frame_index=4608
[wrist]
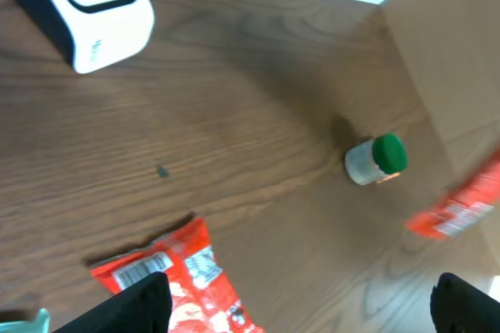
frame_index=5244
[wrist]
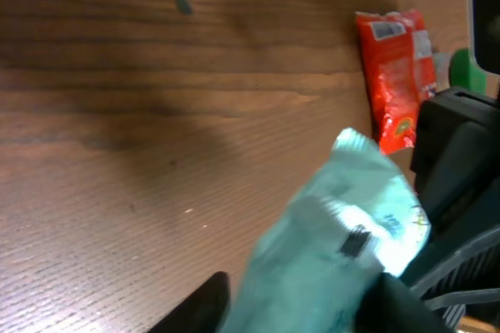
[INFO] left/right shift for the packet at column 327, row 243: Right by 0.8 cm
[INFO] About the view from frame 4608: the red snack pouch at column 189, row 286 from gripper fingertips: 24.0 cm
